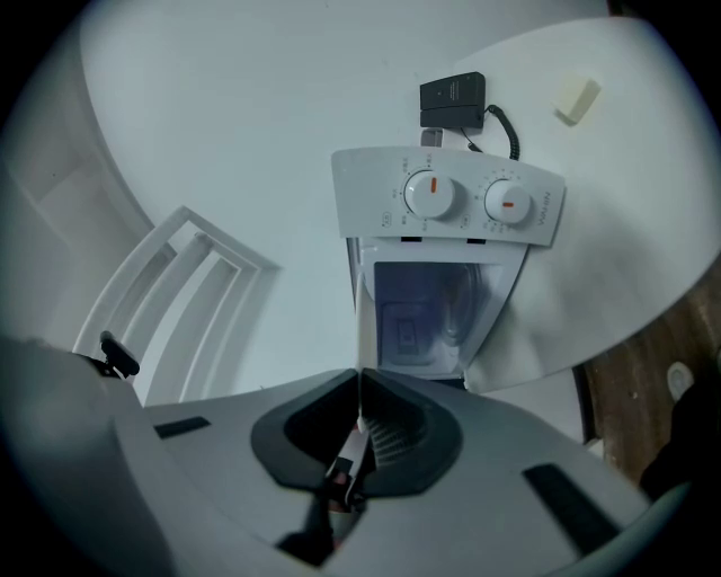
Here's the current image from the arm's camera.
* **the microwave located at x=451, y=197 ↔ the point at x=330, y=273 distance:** 841 millimetres
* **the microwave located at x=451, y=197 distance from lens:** 113 millimetres
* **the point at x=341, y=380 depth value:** 89 millimetres
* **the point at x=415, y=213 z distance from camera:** 127 millimetres
